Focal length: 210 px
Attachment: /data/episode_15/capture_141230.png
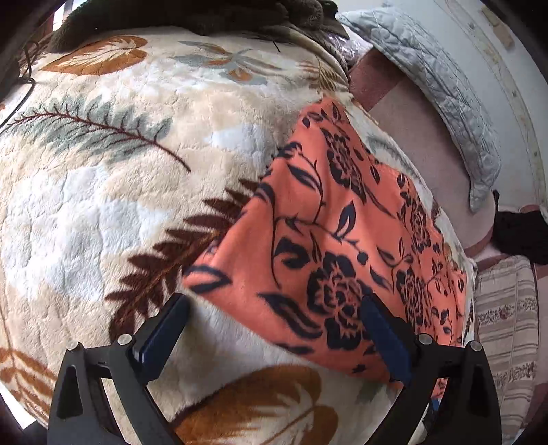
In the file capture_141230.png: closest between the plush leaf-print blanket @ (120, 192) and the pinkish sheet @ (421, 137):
plush leaf-print blanket
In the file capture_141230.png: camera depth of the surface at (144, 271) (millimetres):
98
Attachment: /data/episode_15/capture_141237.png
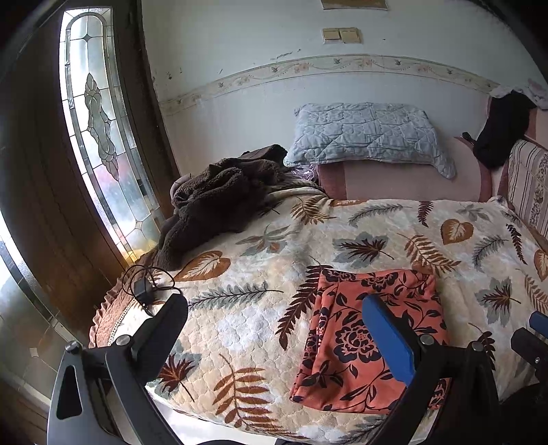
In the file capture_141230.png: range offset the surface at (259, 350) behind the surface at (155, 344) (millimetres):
52
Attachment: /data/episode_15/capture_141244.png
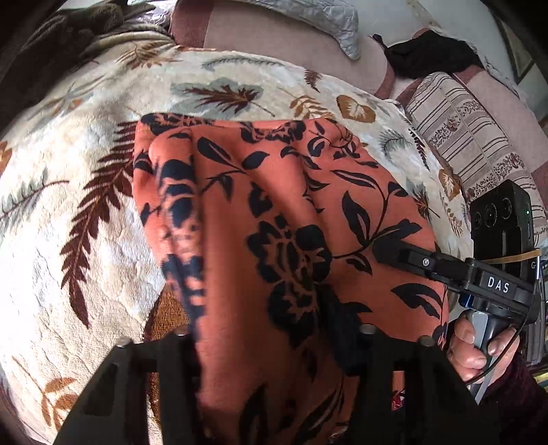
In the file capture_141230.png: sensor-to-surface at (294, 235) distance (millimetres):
121
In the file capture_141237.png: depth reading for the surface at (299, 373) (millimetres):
237
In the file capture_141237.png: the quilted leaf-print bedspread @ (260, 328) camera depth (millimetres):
350
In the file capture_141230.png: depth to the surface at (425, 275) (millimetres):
232
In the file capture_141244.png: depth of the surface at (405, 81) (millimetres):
558
